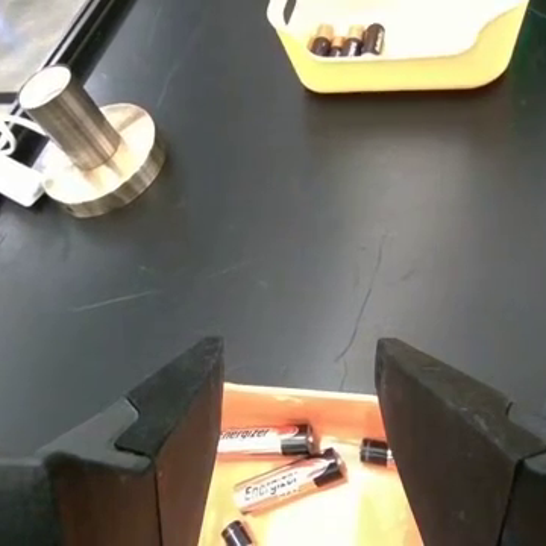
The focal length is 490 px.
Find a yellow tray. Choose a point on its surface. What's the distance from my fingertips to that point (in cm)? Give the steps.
Where the fingertips would meet: at (302, 364), depth ≈ 11.0 cm
Yellow tray: at (466, 55), depth ≈ 33.1 cm
Ahead = object depth - fingertip depth = 33.1 - 11.0 = 22.1 cm
Right of the fingertips ≈ 13.2 cm
Down from the fingertips ≈ -17.1 cm
Straight-line distance = sqrt(ahead^2 + right^2 + down^2) = sqrt(22.1^2 + 13.2^2 + (-17.1)^2) = 30.9 cm
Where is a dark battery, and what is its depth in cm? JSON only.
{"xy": [375, 448], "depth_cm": 23.1}
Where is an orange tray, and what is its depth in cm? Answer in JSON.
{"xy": [351, 514], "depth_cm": 22.9}
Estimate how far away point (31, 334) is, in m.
0.351
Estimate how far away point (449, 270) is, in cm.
28.2
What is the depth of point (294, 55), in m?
0.374
